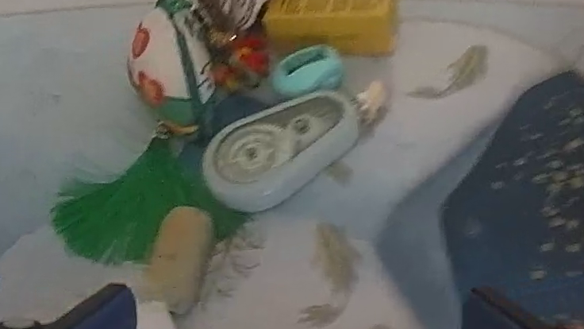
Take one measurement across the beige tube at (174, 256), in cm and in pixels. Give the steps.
Real size: about 2.8 cm
Endpoints: (153, 248), (207, 269)
Size in the image = sqrt((207 - 153)^2 + (269 - 248)^2) = 58 px
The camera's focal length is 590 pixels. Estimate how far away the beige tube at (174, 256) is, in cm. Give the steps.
Depth = focal length * real size / size in the image = 590 * 2.8 / 58 = 28.5 cm
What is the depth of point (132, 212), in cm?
30.7
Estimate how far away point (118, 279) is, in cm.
28.7
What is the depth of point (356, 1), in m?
0.321
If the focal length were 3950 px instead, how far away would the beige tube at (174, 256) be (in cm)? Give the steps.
Depth = focal length * real size / size in the image = 3950 * 2.8 / 58 = 190.7 cm
